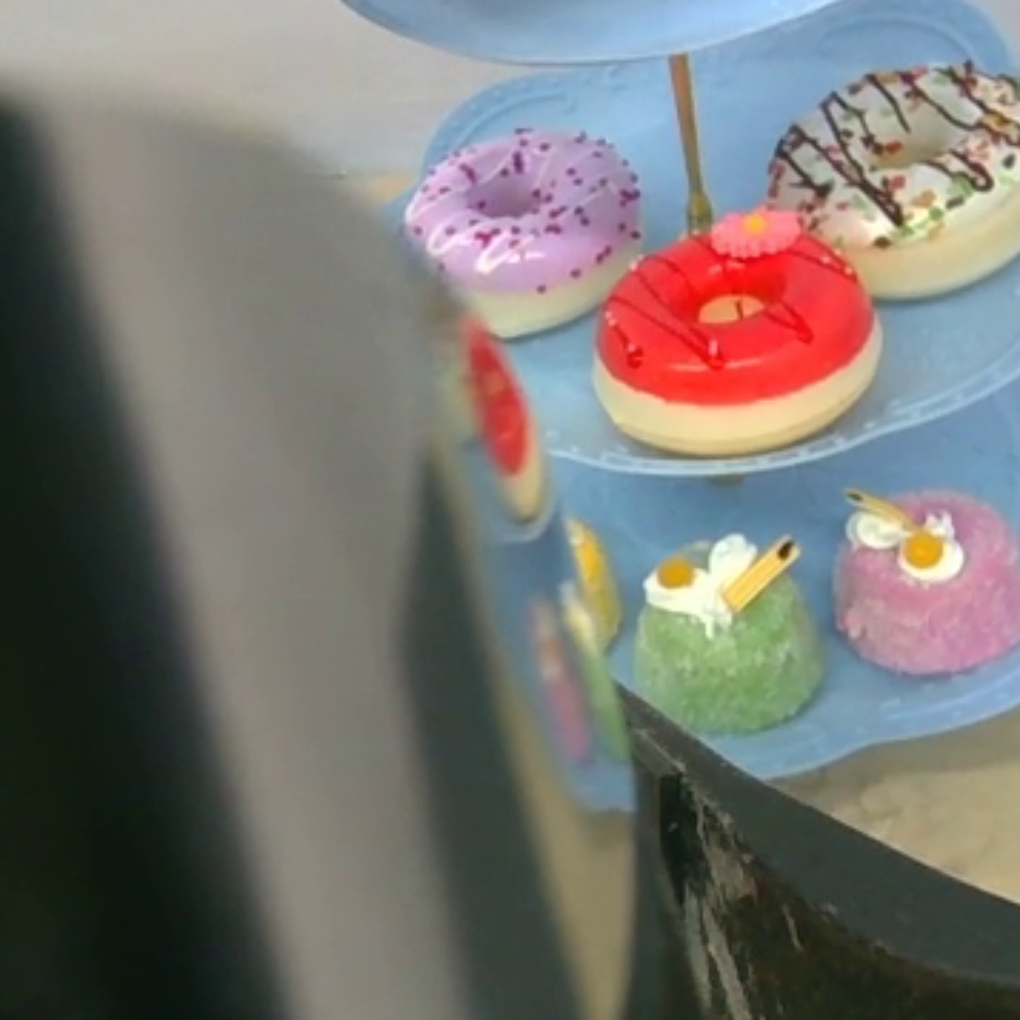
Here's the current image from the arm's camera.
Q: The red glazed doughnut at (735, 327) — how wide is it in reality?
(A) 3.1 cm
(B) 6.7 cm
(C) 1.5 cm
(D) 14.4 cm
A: (B) 6.7 cm
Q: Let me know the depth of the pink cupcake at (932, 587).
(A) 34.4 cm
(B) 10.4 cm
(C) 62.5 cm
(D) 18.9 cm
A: (A) 34.4 cm
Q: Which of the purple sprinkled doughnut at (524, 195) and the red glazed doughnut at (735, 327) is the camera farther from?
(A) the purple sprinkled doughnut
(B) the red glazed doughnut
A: (A) the purple sprinkled doughnut
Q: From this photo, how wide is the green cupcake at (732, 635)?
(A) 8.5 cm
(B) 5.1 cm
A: (B) 5.1 cm
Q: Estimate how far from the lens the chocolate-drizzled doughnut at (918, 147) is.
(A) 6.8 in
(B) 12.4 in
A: (B) 12.4 in
